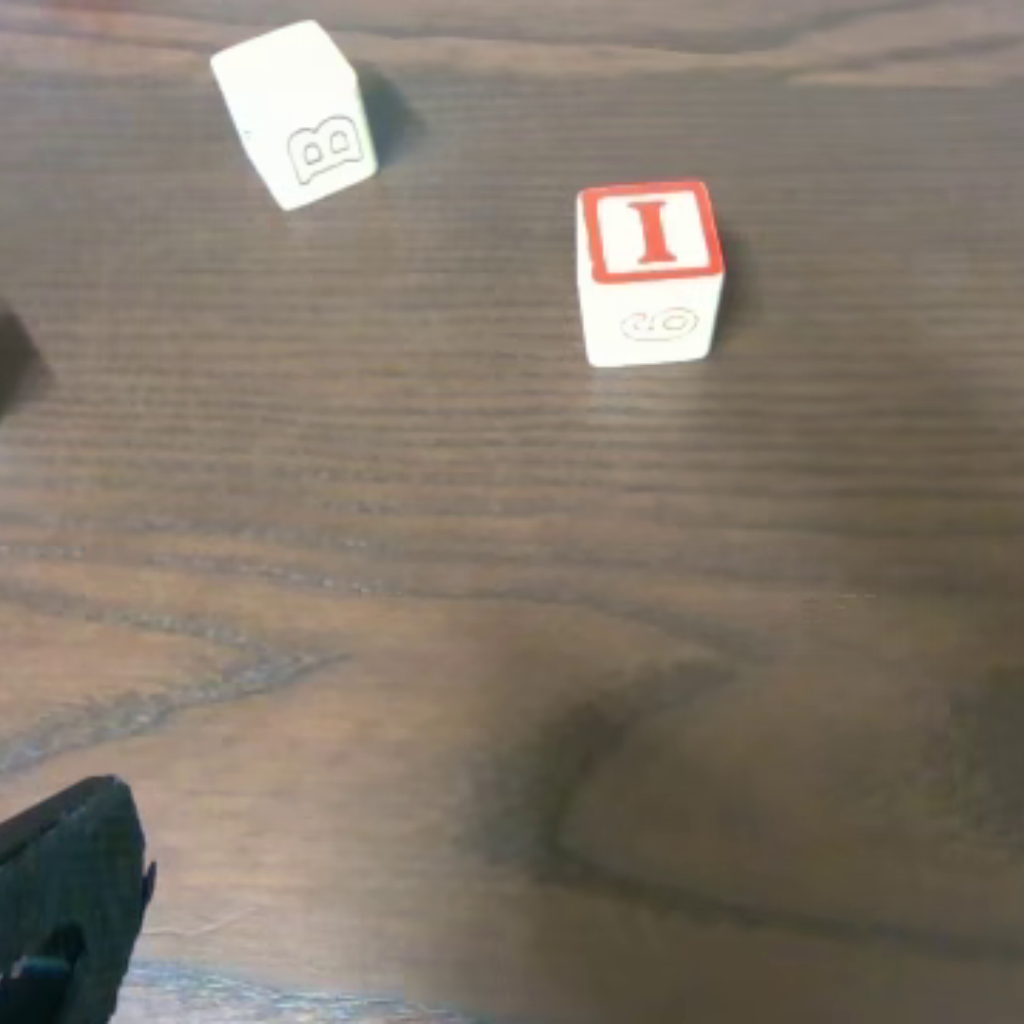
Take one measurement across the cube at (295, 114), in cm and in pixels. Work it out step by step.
Actual size: about 3.2 cm
Endpoints: (243, 137), (358, 87)
Apparent size = sqrt((358 - 243)^2 + (137 - 87)^2) = 125 px
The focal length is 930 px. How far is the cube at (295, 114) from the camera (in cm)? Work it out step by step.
Distance from the camera = focal length * actual size / apparent size = 930 * 3.2 / 125 = 23.8 cm
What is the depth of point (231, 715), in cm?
18.7
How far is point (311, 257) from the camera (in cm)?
24.3
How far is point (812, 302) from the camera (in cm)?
23.5
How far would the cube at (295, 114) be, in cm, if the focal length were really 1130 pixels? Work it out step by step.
Distance from the camera = focal length * actual size / apparent size = 1130 * 3.2 / 125 = 28.9 cm
